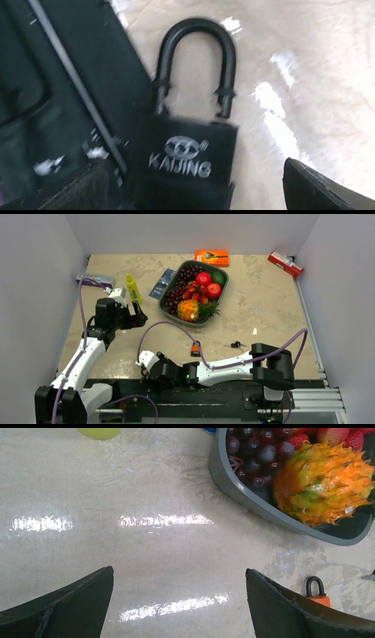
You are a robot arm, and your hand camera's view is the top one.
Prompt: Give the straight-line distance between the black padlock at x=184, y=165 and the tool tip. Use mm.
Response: around 18 mm

